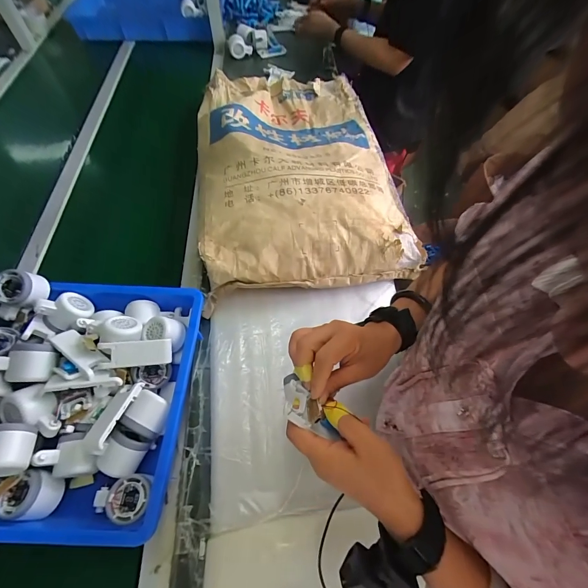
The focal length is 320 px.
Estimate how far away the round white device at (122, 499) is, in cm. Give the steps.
Opposite edges: (94, 499), (148, 499)
Actual size: about 7.7 cm
Apparent size = 148 - 94 = 54 px
Depth = focal length * actual size / apparent size = 320 * 7.7 / 54 = 45.6 cm
